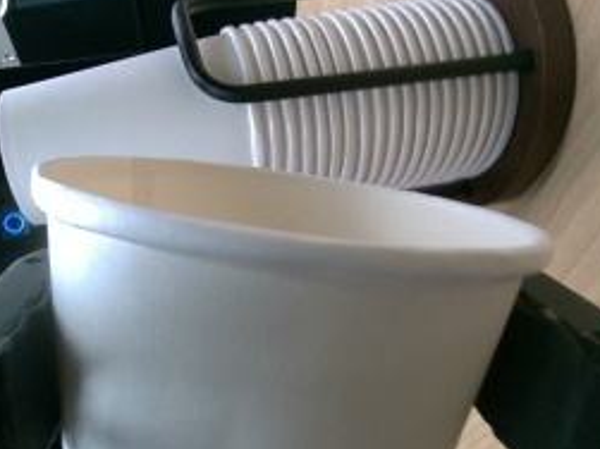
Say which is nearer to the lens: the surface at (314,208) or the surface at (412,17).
the surface at (314,208)
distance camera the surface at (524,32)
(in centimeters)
19.5 centimetres
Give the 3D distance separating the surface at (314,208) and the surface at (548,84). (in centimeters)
10.9 centimetres
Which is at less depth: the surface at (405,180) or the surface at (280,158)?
the surface at (280,158)
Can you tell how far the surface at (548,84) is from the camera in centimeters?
19.1 centimetres
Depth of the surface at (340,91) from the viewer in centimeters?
18.1 centimetres
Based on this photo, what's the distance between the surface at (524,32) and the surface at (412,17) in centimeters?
3.8 centimetres
